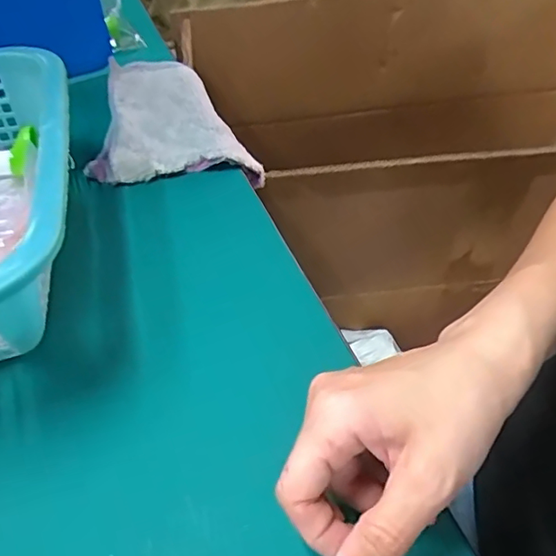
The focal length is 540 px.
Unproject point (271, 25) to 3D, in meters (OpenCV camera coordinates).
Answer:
(-0.009, -0.332, 0.713)

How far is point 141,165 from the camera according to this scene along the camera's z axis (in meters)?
0.44

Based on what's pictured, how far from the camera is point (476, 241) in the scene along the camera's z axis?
1.866ft

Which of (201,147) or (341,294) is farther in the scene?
(341,294)

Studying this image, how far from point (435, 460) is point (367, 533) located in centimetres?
3.7

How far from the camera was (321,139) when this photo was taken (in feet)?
2.90

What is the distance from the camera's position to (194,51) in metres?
0.69

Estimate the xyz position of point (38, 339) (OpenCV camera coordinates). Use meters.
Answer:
(-0.143, 0.037, 0.323)

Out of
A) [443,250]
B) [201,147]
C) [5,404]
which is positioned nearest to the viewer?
[5,404]

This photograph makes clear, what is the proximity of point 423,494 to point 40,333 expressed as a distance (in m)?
0.24

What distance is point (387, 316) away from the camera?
0.62 metres

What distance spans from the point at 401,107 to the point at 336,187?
1.499 feet

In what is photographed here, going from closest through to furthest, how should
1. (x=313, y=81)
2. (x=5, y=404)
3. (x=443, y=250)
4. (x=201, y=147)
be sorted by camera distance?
(x=5, y=404) < (x=201, y=147) < (x=443, y=250) < (x=313, y=81)

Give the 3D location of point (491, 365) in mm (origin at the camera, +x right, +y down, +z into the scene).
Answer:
(89, 36, 227)

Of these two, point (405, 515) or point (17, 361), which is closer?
point (405, 515)

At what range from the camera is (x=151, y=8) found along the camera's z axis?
1039 mm

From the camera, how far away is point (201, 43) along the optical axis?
27.47 inches

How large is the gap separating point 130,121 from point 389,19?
493 millimetres

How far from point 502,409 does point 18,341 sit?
25.5 centimetres

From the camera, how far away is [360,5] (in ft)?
2.50

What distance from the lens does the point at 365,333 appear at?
616 millimetres

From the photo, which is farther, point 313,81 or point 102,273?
point 313,81

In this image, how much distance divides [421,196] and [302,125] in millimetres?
392
